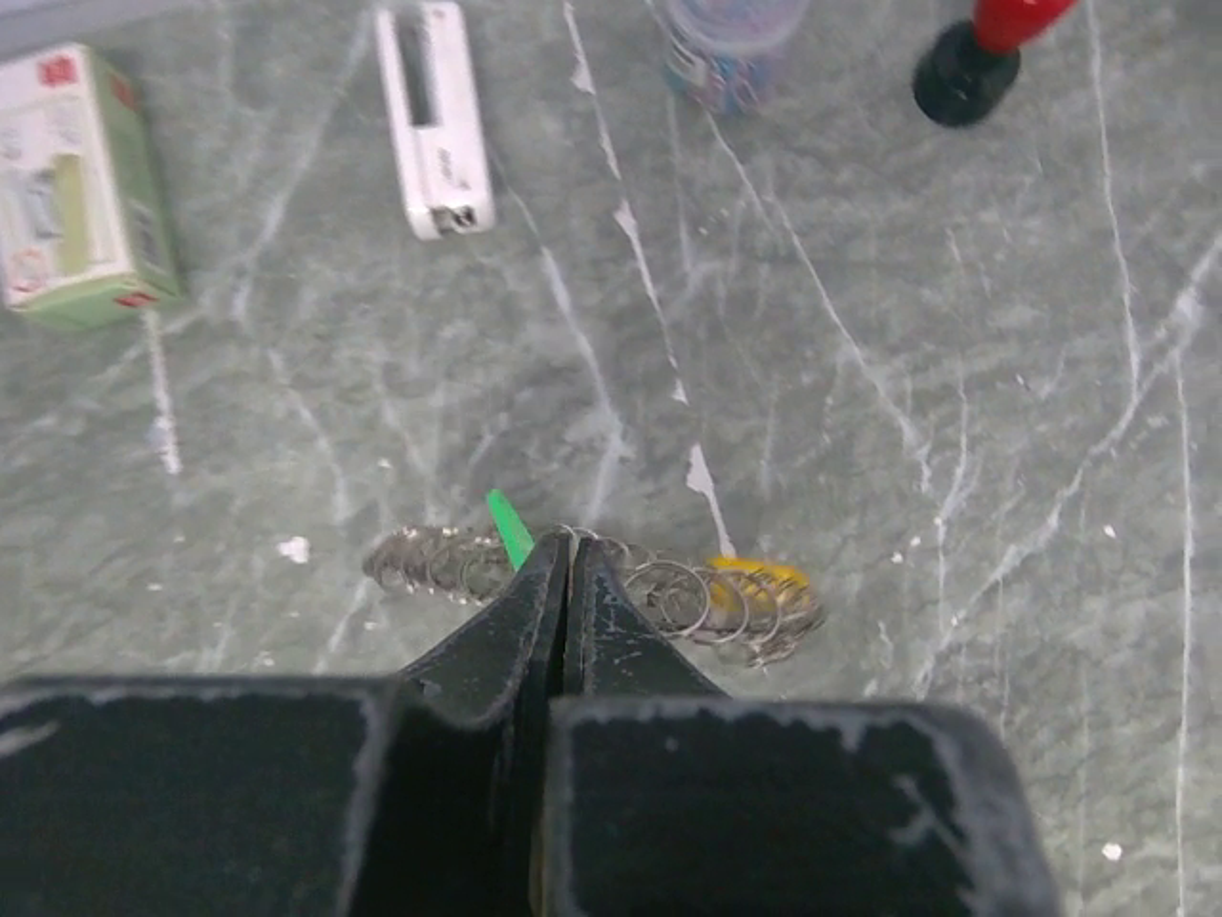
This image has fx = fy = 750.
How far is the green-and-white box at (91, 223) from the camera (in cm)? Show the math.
Physical size: about 11.8 cm
Opposite edges: (91, 50), (91, 323)
Size in the image = 323 - 50 = 273 px
Distance from the camera = focal length * physical size / size in the image = 750 * 11.8 / 273 = 32.4 cm
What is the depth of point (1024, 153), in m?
0.343
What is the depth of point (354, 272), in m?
0.339
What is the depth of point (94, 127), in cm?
31.2
